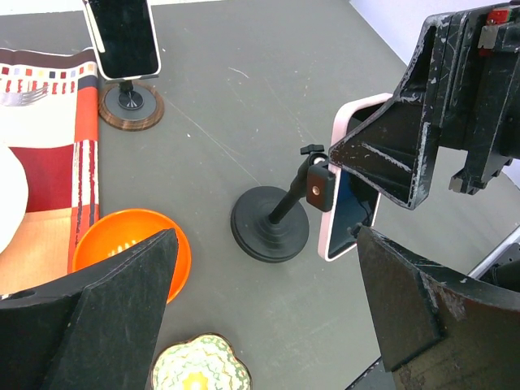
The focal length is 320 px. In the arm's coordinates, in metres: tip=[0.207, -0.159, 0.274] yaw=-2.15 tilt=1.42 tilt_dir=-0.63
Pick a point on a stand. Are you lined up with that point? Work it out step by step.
Stand: at (131, 107)
Where the gripper would land if lowered straight down: (203, 325)
Gap right in the image ≈ -0.137 m
Gap up in the image ≈ 0.287 m
Image right, in the arm's axes = (cos(yaw), sin(yaw)) = (cos(-2.15), sin(-2.15)) = (-0.547, -0.837)
Image up, in the arm's axes = (-sin(yaw), cos(yaw)) = (0.837, -0.547)
Move = gap right · image right + gap up · image up = -0.137 · (-0.547, -0.837) + 0.287 · (0.837, -0.547) = (0.315, -0.042) m
New position = tip + move = (0.207, -0.159) + (0.315, -0.042) = (0.522, -0.201) m
Distance to move = √(0.315² + (-0.042)²) = 0.318 m
Lined up (within 0.02 m)? 0.318 ≥ 0.02, so no
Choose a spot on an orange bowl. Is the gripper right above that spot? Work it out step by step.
Orange bowl: at (125, 227)
Where the gripper would land if lowered straight down: (203, 325)
Gap right in the image ≈ -0.100 m
Gap up in the image ≈ 0.089 m
Image right, in the arm's axes = (cos(yaw), sin(yaw)) = (cos(-2.15), sin(-2.15)) = (-0.547, -0.837)
Image up, in the arm's axes = (-sin(yaw), cos(yaw)) = (0.837, -0.547)
Move = gap right · image right + gap up · image up = -0.100 · (-0.547, -0.837) + 0.089 · (0.837, -0.547) = (0.129, 0.035) m
New position = tip + move = (0.207, -0.159) + (0.129, 0.035) = (0.336, -0.124) m
Distance to move = √(0.129² + 0.035²) = 0.134 m
Lined up (within 0.02 m)? 0.134 ≥ 0.02, so no
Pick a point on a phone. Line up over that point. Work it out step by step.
Phone: at (122, 28)
Where the gripper would land if lowered straight down: (203, 325)
Gap right in the image ≈ -0.145 m
Gap up in the image ≈ 0.308 m
Image right, in the arm's axes = (cos(yaw), sin(yaw)) = (cos(-2.15), sin(-2.15)) = (-0.547, -0.837)
Image up, in the arm's axes = (-sin(yaw), cos(yaw)) = (0.837, -0.547)
Move = gap right · image right + gap up · image up = -0.145 · (-0.547, -0.837) + 0.308 · (0.837, -0.547) = (0.337, -0.047) m
New position = tip + move = (0.207, -0.159) + (0.337, -0.047) = (0.544, -0.206) m
Distance to move = √(0.337² + (-0.047)²) = 0.340 m
Already lined up (within 0.02 m)? 0.340 ≥ 0.02, so no
